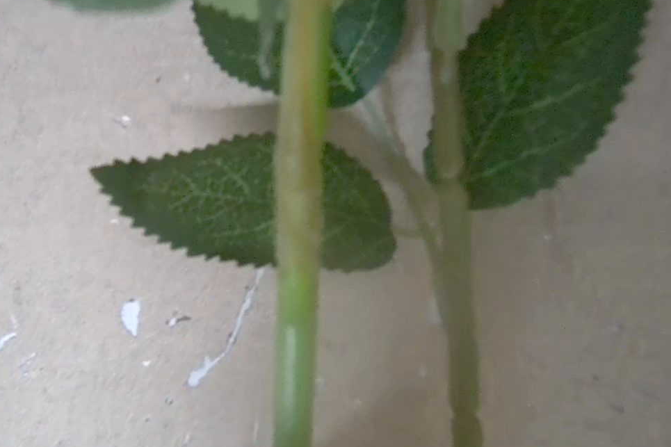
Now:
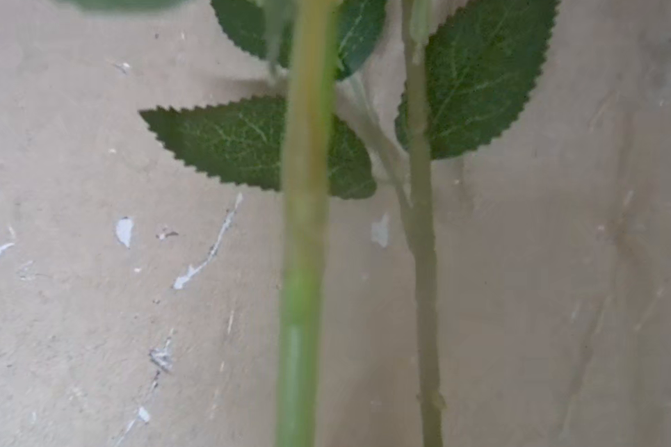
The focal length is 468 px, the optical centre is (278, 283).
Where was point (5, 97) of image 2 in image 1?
[2, 167]
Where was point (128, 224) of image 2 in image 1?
[134, 308]
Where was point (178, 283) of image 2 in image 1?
[193, 378]
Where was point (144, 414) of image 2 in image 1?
out of view
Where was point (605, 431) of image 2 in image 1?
out of view
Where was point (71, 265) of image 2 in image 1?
[76, 357]
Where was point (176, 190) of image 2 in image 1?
[187, 265]
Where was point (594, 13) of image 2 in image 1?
out of view
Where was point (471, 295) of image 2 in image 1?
[575, 394]
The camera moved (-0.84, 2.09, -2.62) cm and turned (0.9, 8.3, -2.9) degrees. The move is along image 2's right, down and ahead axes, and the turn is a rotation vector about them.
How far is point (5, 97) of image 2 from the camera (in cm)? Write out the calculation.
Match in image 1: (2, 167)
Lens distortion: small, but non-square pixels can throw off triangulation
Estimated depth ≈ 14.2 cm
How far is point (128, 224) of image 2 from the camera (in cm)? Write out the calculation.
Match in image 1: (134, 308)
Lens distortion: small
Without the rotation = (134, 308) rotated by (-0.9, -8.3, 2.9) degrees = (54, 308)
Parallax in y = 308 - 224 = 84 px
Pixels from centre = 308 - 283 = 25 px
Depth = (focal length * move down - pixels from centre * move ahead) / parallax = (468 * 2.09 - 25 * (-2.62)) / 84 = (978.12 - (-65.5)) / 84 = 1043.62 / 84 = 12.4 cm
